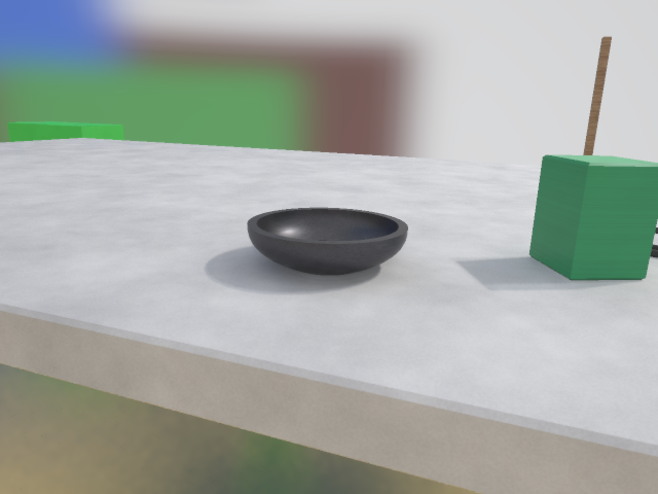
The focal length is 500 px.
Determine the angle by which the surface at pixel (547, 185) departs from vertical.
0 deg

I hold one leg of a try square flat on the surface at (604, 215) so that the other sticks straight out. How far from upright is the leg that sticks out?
90 deg

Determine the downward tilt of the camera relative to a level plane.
15 deg

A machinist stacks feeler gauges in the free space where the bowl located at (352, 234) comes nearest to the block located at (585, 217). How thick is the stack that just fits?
77 mm

